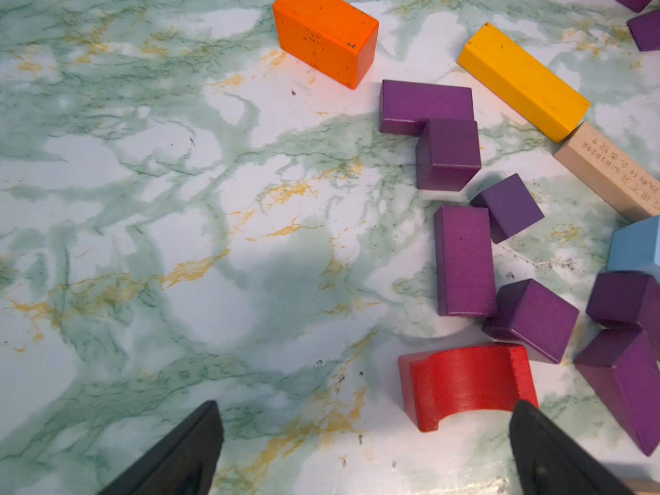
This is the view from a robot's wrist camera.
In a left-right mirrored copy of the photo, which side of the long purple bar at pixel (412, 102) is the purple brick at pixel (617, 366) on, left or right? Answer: left
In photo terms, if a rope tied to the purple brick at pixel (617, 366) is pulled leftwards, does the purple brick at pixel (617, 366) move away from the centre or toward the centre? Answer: toward the centre
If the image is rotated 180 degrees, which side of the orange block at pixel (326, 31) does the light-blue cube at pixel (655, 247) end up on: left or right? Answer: left
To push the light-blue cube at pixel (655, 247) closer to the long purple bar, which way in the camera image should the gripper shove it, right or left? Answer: left
